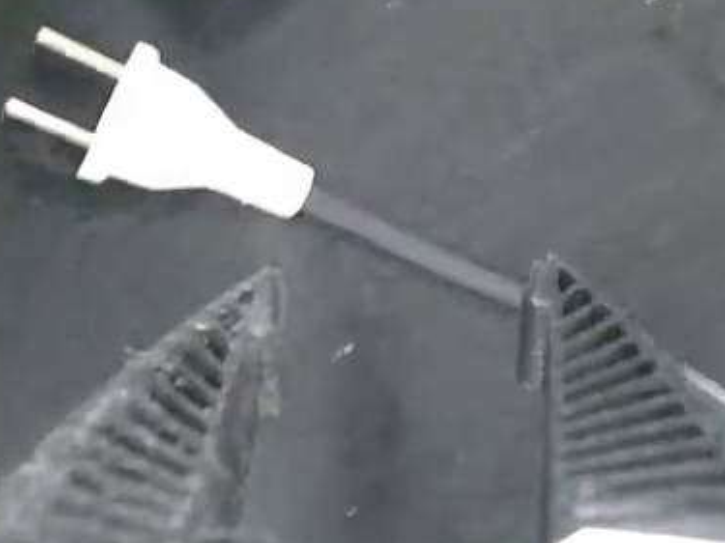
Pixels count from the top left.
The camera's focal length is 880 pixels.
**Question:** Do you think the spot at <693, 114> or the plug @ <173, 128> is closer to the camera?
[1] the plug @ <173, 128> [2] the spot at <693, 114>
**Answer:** [1]

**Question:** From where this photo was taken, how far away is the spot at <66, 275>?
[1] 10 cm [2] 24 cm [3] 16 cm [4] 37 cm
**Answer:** [3]

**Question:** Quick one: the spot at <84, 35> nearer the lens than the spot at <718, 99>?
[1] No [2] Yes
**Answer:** [2]

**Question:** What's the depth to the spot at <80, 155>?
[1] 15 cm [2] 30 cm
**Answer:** [1]

